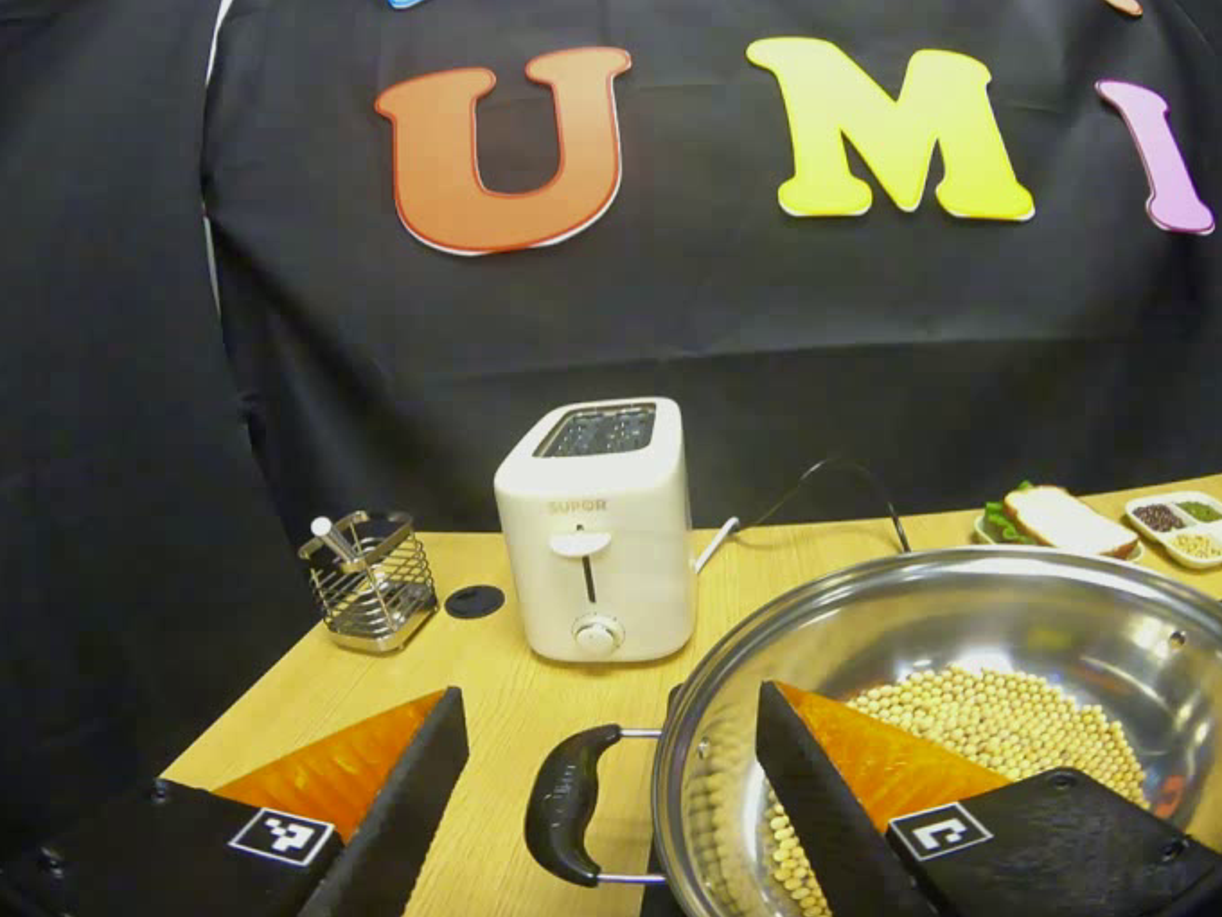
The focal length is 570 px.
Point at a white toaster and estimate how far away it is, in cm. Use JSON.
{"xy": [590, 473], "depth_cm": 32.5}
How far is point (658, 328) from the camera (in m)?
0.576
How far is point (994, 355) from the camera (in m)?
0.563
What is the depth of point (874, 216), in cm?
53.7
